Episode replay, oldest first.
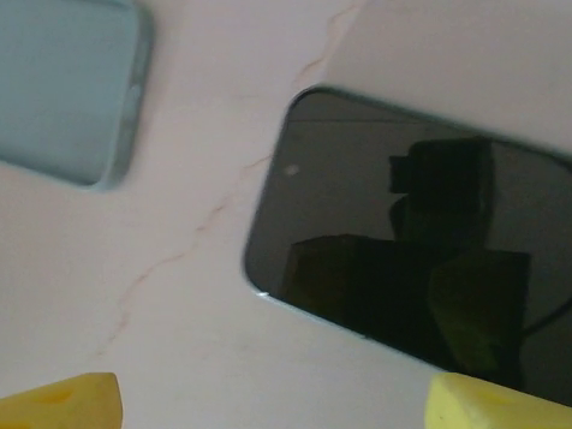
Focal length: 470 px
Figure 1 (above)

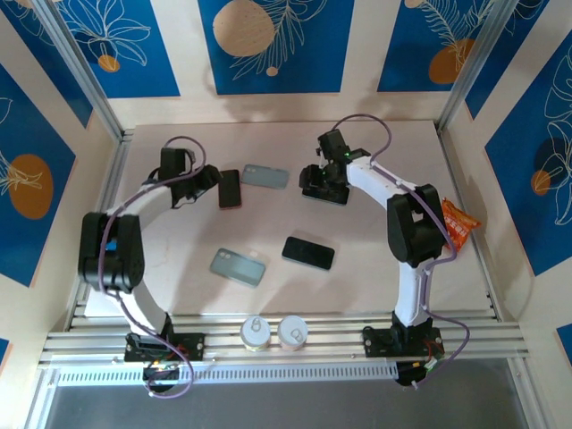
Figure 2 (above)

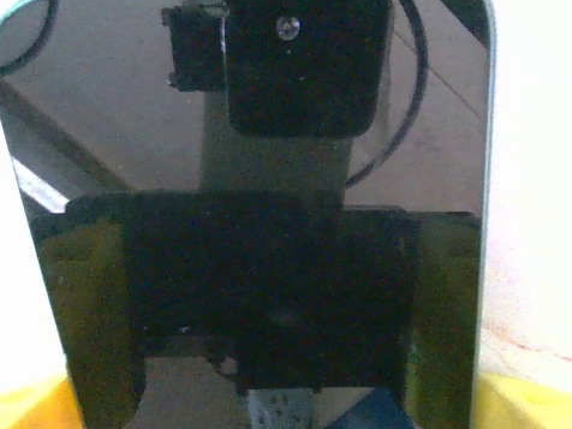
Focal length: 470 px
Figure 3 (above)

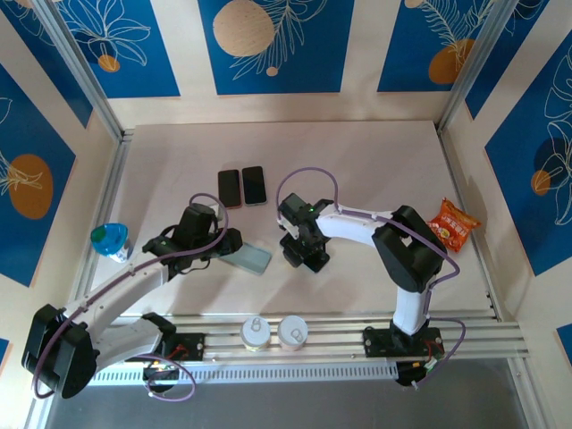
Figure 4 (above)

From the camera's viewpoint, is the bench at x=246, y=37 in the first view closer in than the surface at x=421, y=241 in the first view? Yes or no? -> no
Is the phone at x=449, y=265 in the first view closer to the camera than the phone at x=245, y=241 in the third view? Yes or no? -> no
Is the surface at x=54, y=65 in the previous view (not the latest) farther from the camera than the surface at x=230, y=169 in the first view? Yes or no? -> no
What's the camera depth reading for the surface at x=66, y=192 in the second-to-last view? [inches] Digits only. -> 3.1
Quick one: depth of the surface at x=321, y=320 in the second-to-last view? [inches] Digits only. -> 3.4
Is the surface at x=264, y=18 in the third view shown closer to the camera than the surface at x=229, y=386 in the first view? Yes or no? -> yes
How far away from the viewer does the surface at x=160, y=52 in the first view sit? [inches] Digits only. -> 6.9
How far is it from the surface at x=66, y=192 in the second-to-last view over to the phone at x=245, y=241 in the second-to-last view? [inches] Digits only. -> 1.2
